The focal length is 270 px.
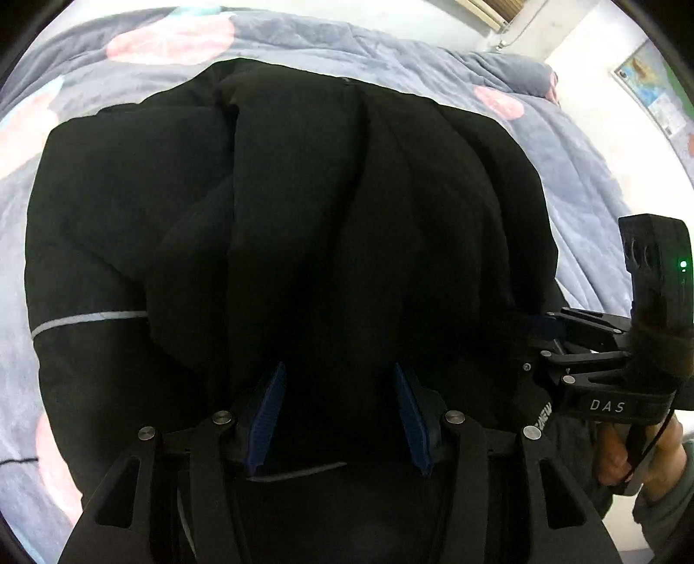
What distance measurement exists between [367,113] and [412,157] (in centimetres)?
3.3

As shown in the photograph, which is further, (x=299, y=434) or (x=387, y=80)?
(x=387, y=80)

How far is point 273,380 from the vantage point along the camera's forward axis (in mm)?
95

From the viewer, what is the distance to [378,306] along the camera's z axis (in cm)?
10.9

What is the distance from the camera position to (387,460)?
0.360ft

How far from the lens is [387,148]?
4.33 inches

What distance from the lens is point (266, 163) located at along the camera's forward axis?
0.307ft

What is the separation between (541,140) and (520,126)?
0.178 ft

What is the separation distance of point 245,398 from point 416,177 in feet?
0.387

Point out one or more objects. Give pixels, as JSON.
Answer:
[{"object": "large black padded jacket", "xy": [303, 208]}, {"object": "map poster", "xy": [651, 87]}]

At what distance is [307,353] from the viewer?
108 mm

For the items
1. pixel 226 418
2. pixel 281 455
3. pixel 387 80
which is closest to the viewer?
pixel 226 418

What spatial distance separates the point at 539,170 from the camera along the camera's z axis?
36.7 centimetres

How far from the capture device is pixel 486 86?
1.334 feet

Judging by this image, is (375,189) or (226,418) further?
(375,189)

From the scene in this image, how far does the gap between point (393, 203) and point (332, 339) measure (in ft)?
0.207

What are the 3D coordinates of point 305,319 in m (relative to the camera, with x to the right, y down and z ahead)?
(-0.015, 0.010, 0.109)

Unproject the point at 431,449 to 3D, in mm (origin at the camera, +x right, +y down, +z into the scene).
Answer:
(26, 45, 67)
